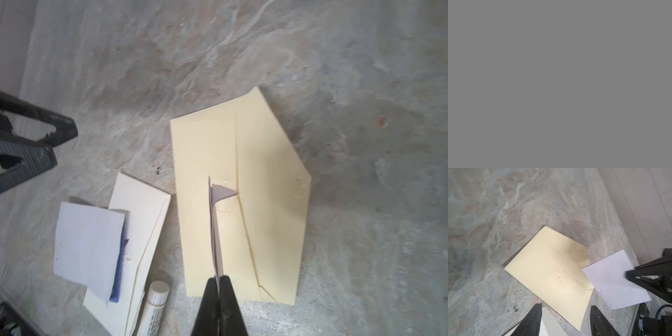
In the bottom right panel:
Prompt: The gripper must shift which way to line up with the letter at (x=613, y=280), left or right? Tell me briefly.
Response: Relative to the gripper, the letter at (x=613, y=280) is on the right.

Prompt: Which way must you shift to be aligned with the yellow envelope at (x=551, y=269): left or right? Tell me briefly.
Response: For alignment with the yellow envelope at (x=551, y=269), the direction of travel is left.

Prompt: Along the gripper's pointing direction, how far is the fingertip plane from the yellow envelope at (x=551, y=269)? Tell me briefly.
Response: The approach depth from the fingertips to the yellow envelope at (x=551, y=269) is about 13.7 centimetres.

